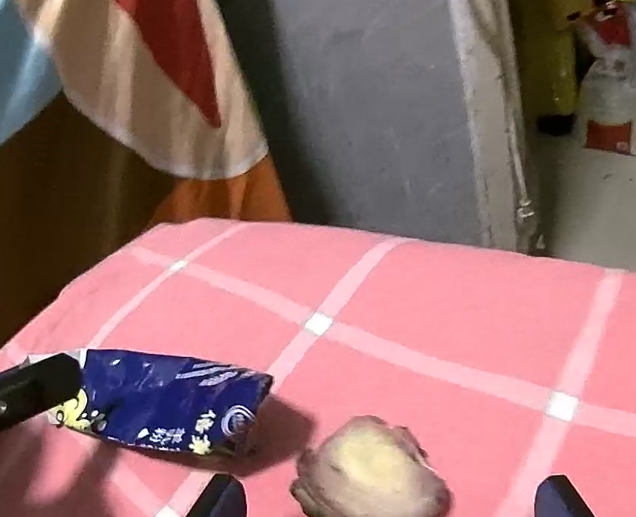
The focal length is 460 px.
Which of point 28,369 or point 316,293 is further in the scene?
point 316,293

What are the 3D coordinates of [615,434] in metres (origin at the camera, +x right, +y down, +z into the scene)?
(0.092, 0.051, 0.113)

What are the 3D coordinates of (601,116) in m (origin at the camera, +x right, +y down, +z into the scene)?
(0.806, -0.468, 1.147)

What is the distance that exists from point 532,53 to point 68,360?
56.01 inches

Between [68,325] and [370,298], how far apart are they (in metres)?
0.181

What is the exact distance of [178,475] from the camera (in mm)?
159

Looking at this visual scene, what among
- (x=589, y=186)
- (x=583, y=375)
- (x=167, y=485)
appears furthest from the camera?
(x=589, y=186)

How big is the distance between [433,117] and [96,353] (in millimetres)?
468

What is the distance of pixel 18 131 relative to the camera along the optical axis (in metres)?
0.291

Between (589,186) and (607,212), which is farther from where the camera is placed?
(589,186)

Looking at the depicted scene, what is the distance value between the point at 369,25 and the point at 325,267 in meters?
0.397

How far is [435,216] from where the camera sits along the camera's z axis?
62.8cm

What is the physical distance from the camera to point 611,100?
3.612 ft

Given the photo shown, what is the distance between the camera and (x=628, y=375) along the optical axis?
5.04 inches

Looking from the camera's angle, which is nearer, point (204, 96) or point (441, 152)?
point (204, 96)

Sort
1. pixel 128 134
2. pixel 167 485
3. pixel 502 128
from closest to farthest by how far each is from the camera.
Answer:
pixel 167 485 → pixel 128 134 → pixel 502 128

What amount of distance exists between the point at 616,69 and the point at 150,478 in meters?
1.411

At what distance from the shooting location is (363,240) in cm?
23.7

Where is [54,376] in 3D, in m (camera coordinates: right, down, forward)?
(-0.106, 0.040, 0.158)

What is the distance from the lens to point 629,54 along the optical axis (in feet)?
3.295

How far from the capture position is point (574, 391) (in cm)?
13.2

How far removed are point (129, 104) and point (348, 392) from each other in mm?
331

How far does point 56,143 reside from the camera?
1.065 ft
